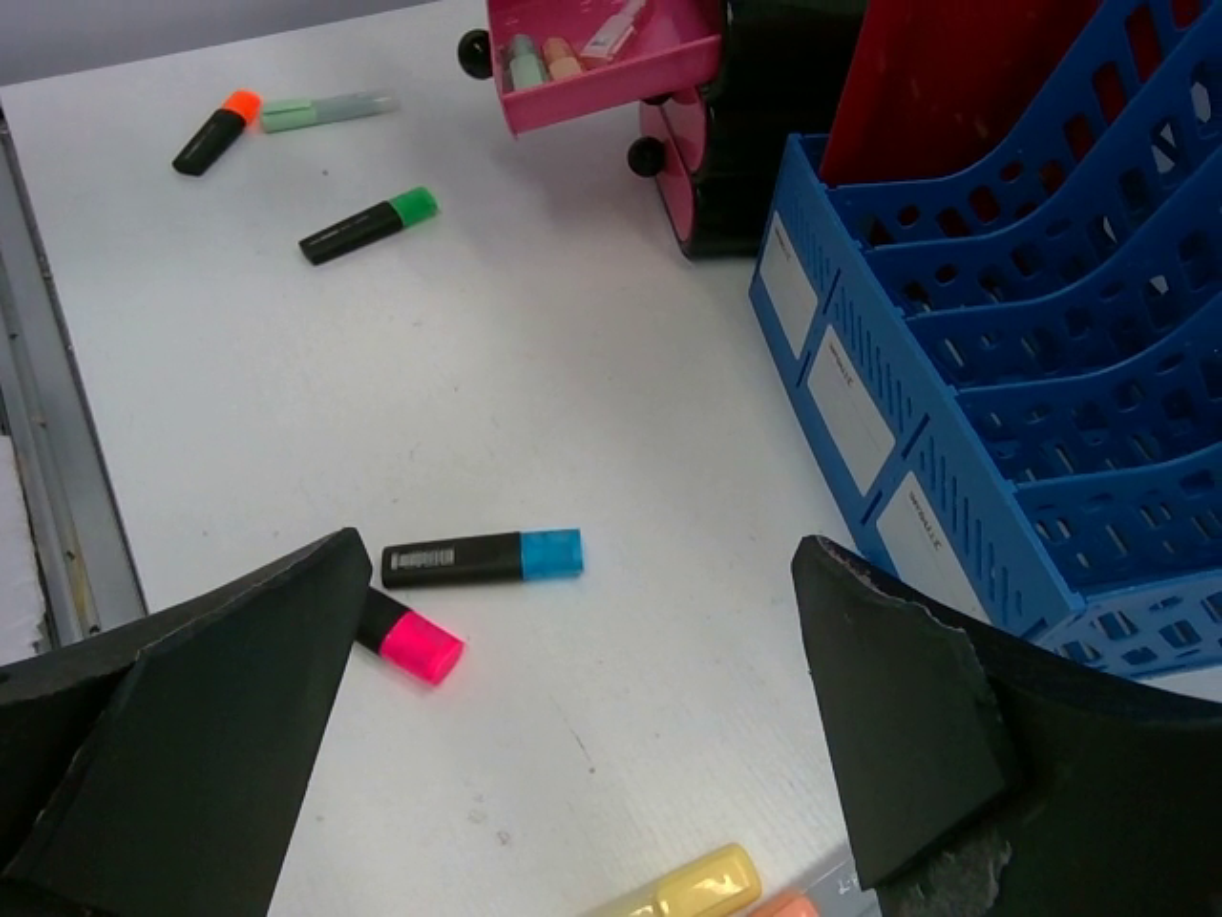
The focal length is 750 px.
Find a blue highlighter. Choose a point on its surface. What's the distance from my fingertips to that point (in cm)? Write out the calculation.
Where the fingertips would meet: at (579, 553), depth ≈ 14.9 cm
Blue highlighter: at (480, 558), depth ≈ 39.1 cm
Ahead = object depth − fingertip depth = 39.1 − 14.9 = 24.2 cm
Right of the fingertips ≈ -6.2 cm
Down from the fingertips ≈ 3.0 cm
Distance = √(ahead² + right² + down²) = √(24.2² + (-6.2)² + 3.0²) = 25.2 cm
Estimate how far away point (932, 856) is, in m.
0.089
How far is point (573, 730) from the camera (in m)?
0.355
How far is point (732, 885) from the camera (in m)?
0.307
